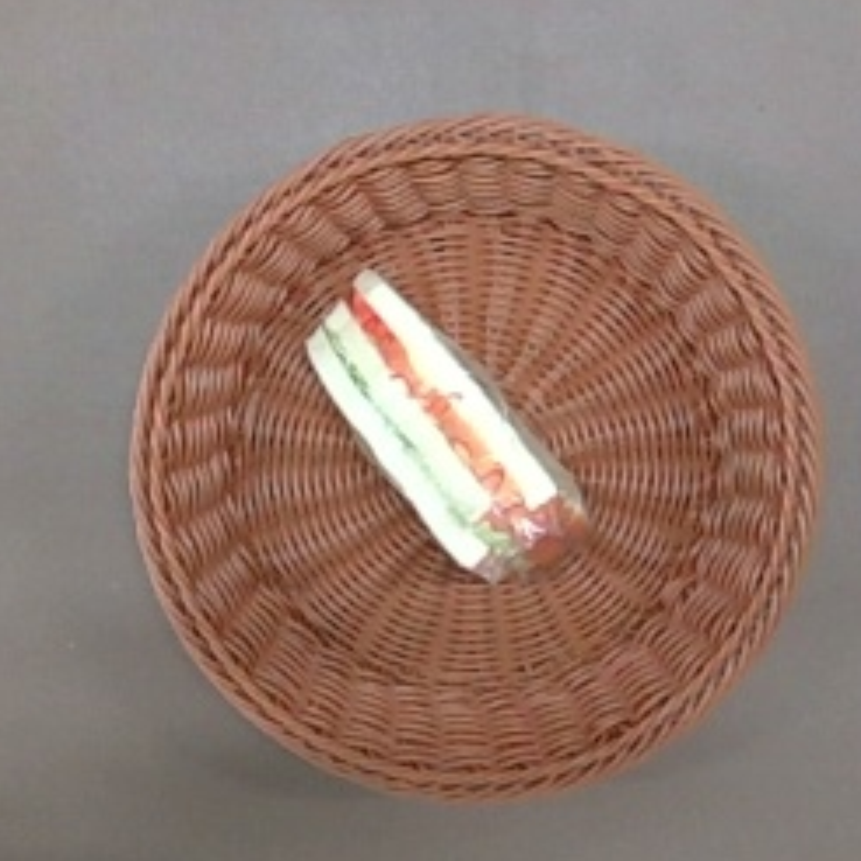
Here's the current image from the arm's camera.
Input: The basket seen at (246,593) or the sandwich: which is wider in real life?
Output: the basket
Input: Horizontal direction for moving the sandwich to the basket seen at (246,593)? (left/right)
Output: left
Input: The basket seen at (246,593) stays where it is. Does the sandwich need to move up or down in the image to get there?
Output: down
